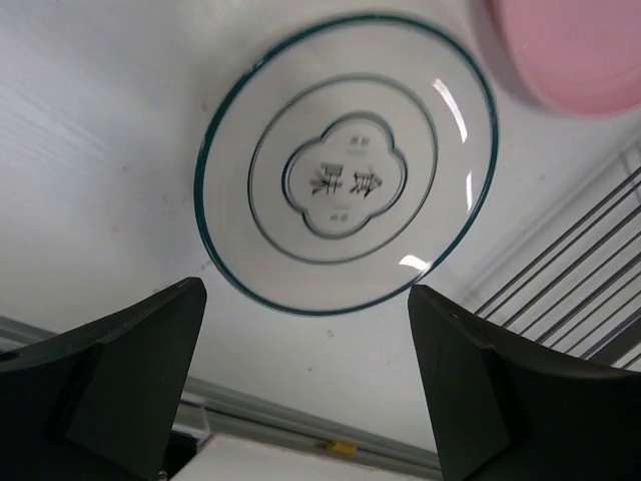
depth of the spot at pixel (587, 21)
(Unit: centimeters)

21.9

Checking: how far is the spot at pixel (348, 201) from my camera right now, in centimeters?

23.9

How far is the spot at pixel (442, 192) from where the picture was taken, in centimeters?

25.7

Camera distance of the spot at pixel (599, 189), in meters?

0.312

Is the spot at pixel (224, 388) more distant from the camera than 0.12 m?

Yes

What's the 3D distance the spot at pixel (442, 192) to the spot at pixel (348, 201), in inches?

2.6

